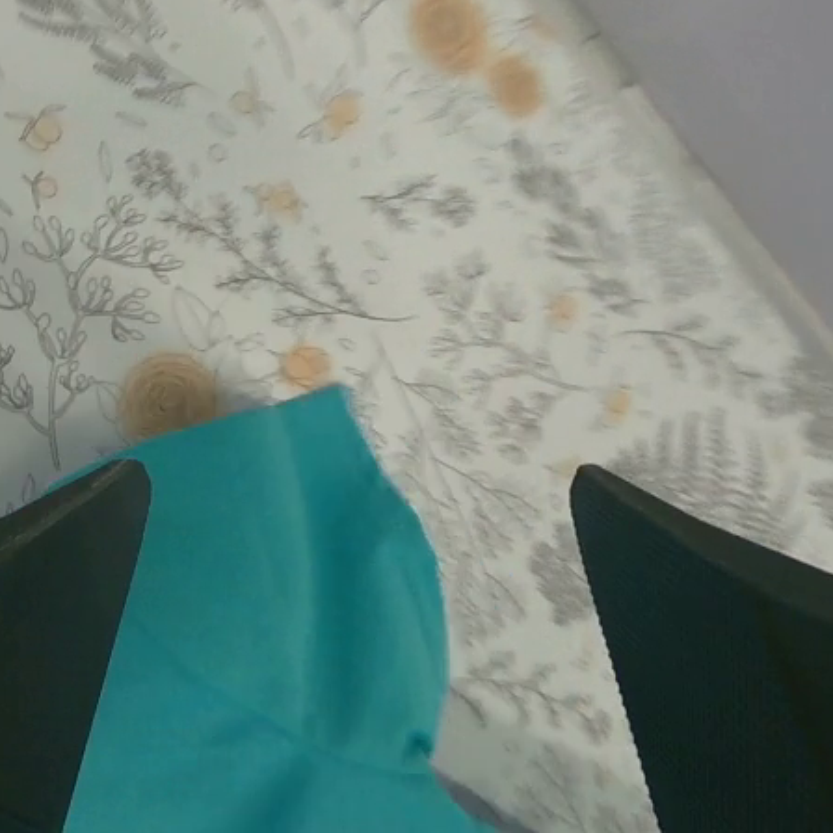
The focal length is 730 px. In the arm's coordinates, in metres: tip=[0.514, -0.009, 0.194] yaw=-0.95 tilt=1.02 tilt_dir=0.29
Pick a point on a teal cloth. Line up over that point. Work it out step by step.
Teal cloth: at (274, 688)
Spot straight below the gripper: (186, 460)
Offset right in the picture ≈ 0.039 m
Offset up in the picture ≈ -0.090 m
Picture right, in the arm's axes = (cos(yaw), sin(yaw)) = (cos(-0.95), sin(-0.95)) = (0.582, -0.813)
Picture up, in the arm's axes = (-sin(yaw), cos(yaw)) = (0.813, 0.582)
Move = offset right × picture right + offset up × picture up = 0.039 × (0.582, -0.813) + (-0.090) × (0.813, 0.582) = (-0.050, -0.084) m
New position = tip + move = (0.514, -0.009) + (-0.050, -0.084) = (0.464, -0.093) m
Length of the move = √((-0.050)² + (-0.084)²) = 0.098 m
Lined up before the move (within 0.02 m)? 0.098 ≥ 0.02, so no
